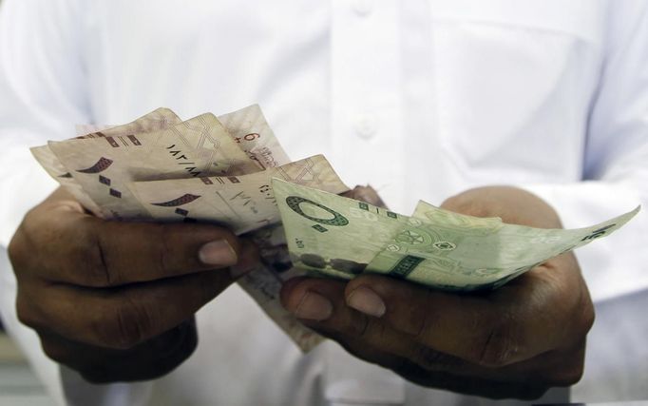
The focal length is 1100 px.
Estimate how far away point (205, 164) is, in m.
0.454
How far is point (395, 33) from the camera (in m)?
0.634
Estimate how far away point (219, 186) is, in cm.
44.5
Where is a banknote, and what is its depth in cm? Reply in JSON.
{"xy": [418, 241], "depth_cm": 43.3}
